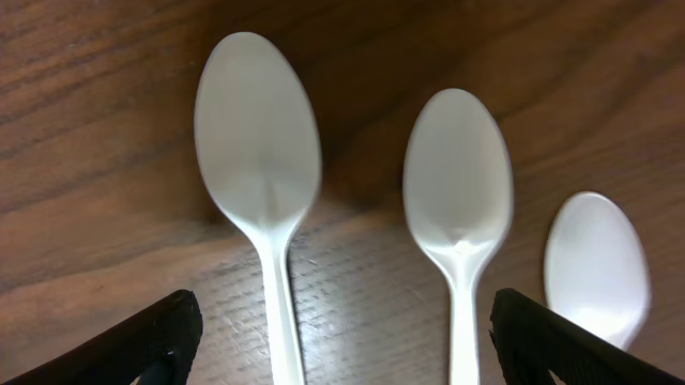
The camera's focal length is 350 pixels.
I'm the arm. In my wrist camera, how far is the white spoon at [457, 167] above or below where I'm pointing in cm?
Target offset 2.8 centimeters up.
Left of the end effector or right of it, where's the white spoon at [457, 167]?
Right, I think.
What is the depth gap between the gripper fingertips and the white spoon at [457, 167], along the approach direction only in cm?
Estimated 4.2 centimeters.
